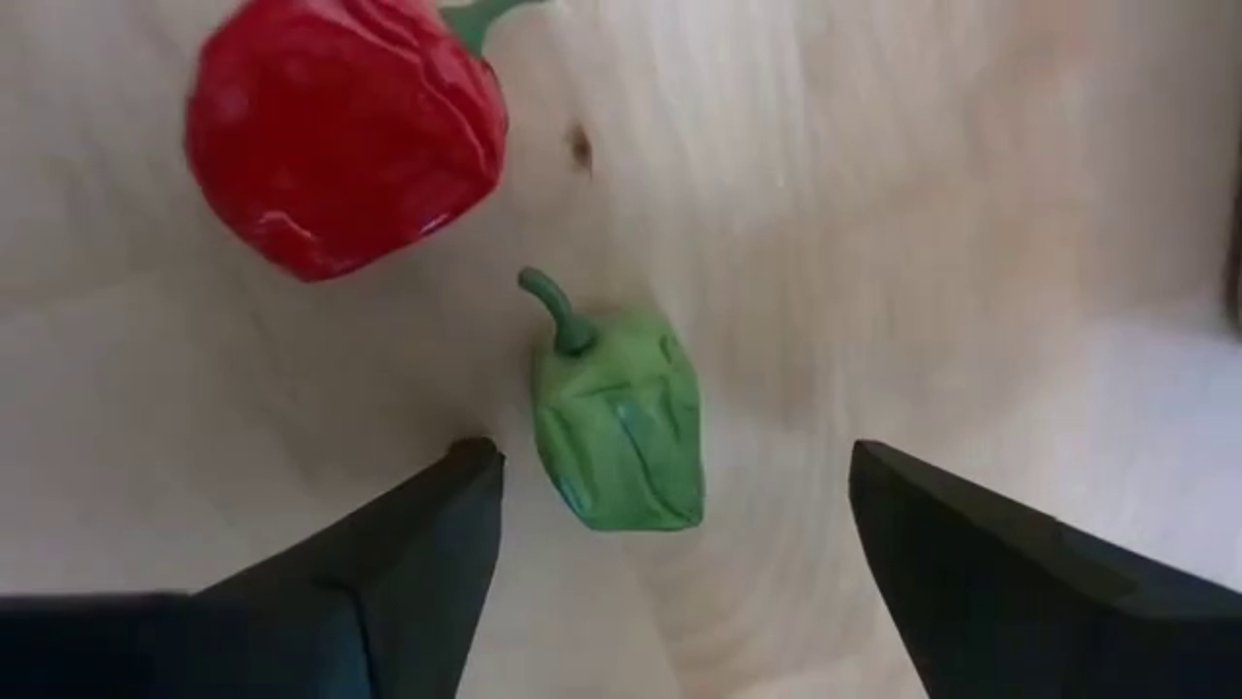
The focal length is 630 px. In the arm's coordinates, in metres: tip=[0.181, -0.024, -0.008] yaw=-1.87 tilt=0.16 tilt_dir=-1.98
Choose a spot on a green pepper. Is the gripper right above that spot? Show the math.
Green pepper: at (621, 432)
Spot straight below the gripper: (686, 460)
Gap right in the image ≈ -0.014 m
Gap up in the image ≈ 0.016 m
Image right, in the arm's axes = (cos(yaw), sin(yaw)) = (cos(-1.87), sin(-1.87)) = (-0.295, -0.956)
Image up, in the arm's axes = (-sin(yaw), cos(yaw)) = (0.956, -0.295)
Move = gap right · image right + gap up · image up = -0.014 · (-0.295, -0.956) + 0.016 · (0.956, -0.295) = (0.019, 0.009) m
Target = tip + move = (0.181, -0.024) + (0.019, 0.009) = (0.200, -0.015) m
Length of the move = √(0.019² + 0.009²) = 0.021 m
Lined up (within 0.02 m)? 0.021 ≥ 0.02, so no
